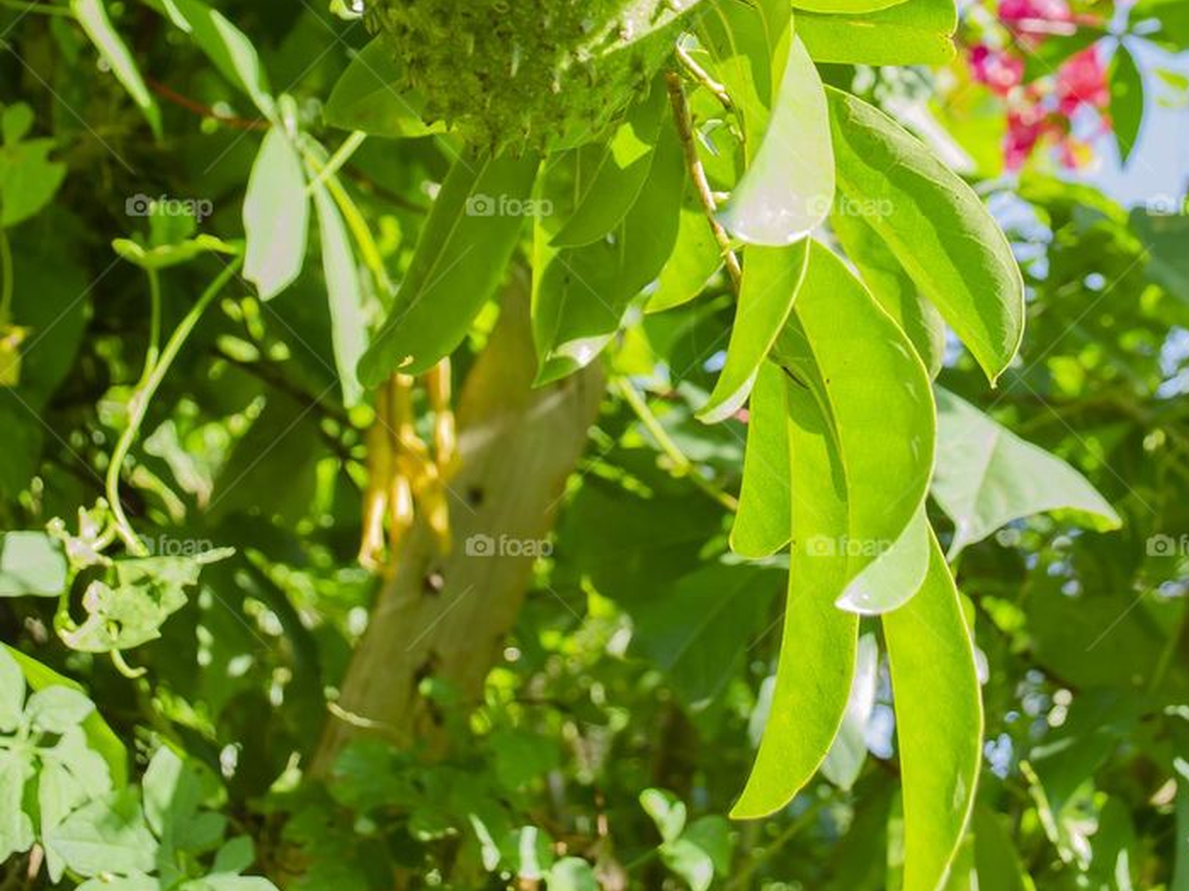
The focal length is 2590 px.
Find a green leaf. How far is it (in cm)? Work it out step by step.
Pixel: (807, 624)
Opposite edges: (781, 806), (803, 388)
Apparent size = √((803 − 781)² + (806 − 388)²) = 419 px
True size ≈ 11.2 cm
Distance from the camera = focal length × true size ÷ apparent size = 2590 × 11.2 ÷ 419 = 69.2 cm
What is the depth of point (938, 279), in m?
0.717
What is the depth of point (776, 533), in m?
0.722
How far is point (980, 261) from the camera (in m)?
0.711
